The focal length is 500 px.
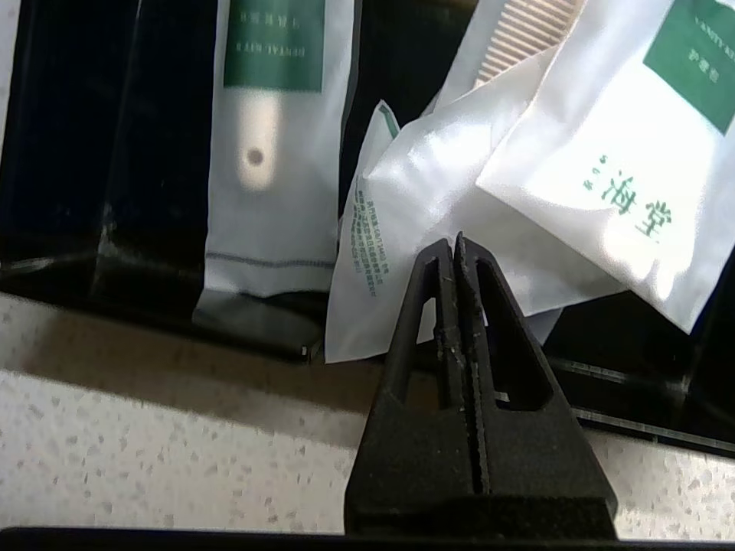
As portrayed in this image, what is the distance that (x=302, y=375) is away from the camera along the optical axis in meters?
0.17

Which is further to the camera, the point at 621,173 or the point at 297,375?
the point at 297,375

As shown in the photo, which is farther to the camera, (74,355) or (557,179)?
(74,355)

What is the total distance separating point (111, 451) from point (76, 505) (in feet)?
0.07

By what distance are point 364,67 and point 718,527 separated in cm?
20.5

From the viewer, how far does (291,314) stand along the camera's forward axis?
0.15 meters

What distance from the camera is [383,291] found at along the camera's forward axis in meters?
0.14

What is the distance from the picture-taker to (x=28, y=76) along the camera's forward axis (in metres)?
0.12

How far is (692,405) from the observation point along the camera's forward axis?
14.8cm

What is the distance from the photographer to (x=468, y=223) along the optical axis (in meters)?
0.13

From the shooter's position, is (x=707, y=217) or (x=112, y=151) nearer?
(x=707, y=217)

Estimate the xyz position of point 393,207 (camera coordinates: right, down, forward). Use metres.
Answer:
(0.007, -0.018, 0.134)

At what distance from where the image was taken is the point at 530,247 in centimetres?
13.2

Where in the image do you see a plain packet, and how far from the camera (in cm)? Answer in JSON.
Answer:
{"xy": [412, 230], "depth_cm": 13.4}

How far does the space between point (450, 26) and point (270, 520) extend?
174 mm

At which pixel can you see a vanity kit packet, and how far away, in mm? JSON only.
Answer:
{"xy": [641, 176], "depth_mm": 119}

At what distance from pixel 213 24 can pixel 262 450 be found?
0.450 ft

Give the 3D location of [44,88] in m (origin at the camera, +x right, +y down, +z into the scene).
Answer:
(-0.077, -0.045, 0.126)

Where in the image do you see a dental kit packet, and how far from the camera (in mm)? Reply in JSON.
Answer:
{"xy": [270, 153], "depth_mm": 145}

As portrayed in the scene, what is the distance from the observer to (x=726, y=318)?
0.14 meters
